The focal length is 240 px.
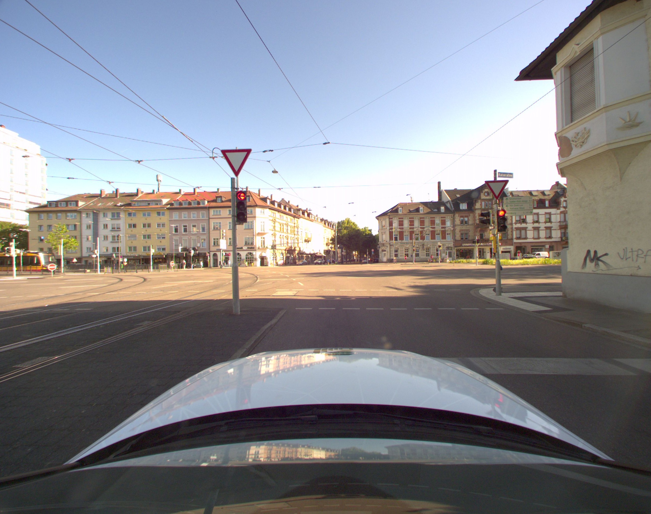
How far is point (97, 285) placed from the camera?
1512 cm

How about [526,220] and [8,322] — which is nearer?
[8,322]

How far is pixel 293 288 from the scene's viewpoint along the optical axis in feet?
36.0

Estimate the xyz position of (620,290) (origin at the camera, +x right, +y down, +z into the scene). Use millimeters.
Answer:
(7329, 868, 6153)

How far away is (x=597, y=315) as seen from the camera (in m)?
5.56

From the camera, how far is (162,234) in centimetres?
5854

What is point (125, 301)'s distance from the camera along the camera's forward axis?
8.60 meters

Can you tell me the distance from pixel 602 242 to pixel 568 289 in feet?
5.42

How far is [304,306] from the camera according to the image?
7.42 meters

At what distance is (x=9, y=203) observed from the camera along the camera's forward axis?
243 ft

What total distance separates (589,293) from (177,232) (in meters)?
67.9

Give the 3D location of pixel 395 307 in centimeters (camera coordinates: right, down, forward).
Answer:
(190, 150, 711)

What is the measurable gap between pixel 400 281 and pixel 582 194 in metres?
8.24

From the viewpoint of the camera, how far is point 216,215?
5820 cm

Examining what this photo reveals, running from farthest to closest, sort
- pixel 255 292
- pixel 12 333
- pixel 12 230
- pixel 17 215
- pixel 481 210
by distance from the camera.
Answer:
pixel 17 215 → pixel 12 230 → pixel 481 210 → pixel 255 292 → pixel 12 333

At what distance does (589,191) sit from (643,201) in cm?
132

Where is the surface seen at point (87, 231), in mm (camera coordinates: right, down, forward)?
(-58519, -5716, 58661)

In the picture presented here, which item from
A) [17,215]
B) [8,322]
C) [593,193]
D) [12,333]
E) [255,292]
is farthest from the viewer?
[17,215]

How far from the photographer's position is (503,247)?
187 ft

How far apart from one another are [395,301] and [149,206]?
6922 cm

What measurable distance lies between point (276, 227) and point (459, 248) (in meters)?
45.2

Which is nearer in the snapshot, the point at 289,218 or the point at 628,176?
the point at 628,176

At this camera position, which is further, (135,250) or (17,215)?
(17,215)
